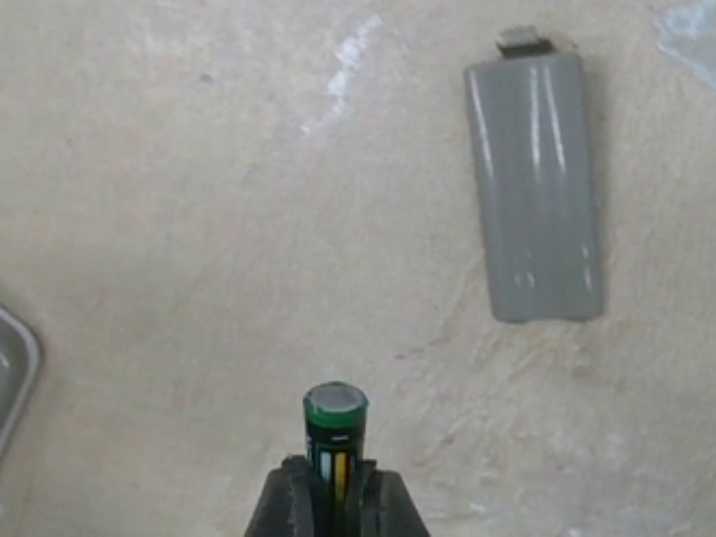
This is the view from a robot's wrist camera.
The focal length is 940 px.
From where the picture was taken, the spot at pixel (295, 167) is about 219 millimeters away.
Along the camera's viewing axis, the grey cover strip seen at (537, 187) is 196 millimeters out.
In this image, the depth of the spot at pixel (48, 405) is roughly 255 millimeters.
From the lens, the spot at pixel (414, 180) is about 211 millimeters away.
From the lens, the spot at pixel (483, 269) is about 209 millimeters away.
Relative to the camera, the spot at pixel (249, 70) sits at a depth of 219 millimeters.
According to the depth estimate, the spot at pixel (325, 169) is 217 millimeters from the camera.
